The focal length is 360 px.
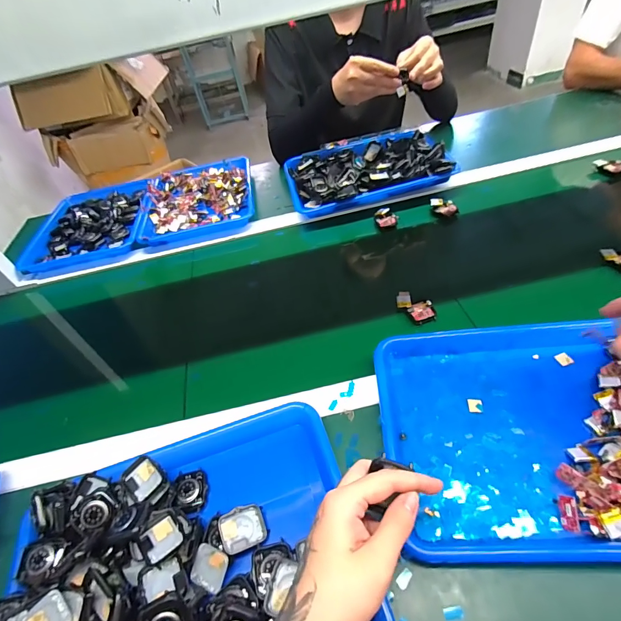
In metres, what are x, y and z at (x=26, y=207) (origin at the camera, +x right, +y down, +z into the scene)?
(-1.268, -0.452, 1.672)

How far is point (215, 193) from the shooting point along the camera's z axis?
2.733 ft

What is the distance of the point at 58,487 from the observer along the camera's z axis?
0.374 metres

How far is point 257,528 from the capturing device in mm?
349

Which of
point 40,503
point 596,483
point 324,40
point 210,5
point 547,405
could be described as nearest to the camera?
point 210,5

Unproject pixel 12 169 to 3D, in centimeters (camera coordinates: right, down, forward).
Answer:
(-130.8, -61.0, 165.3)

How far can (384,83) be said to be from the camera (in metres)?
0.702

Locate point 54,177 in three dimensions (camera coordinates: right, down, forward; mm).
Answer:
(-1341, -685, 1967)

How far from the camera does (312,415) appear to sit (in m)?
0.410

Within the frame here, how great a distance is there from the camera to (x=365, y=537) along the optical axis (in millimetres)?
239

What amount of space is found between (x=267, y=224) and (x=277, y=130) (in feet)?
0.953

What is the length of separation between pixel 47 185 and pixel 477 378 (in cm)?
222.2

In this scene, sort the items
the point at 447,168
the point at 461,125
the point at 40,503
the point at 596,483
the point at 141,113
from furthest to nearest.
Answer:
1. the point at 141,113
2. the point at 461,125
3. the point at 447,168
4. the point at 40,503
5. the point at 596,483

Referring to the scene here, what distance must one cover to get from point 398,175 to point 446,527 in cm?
60.6

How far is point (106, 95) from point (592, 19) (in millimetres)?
1697

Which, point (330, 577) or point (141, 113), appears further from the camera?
point (141, 113)

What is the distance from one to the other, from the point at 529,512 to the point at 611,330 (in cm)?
20.1

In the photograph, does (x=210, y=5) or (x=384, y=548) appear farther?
(x=384, y=548)

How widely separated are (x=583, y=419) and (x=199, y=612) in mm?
421

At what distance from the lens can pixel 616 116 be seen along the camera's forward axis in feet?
2.738

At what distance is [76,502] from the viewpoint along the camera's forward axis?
0.369 m

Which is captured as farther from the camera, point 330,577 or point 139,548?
point 139,548

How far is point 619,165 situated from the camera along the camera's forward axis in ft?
2.201
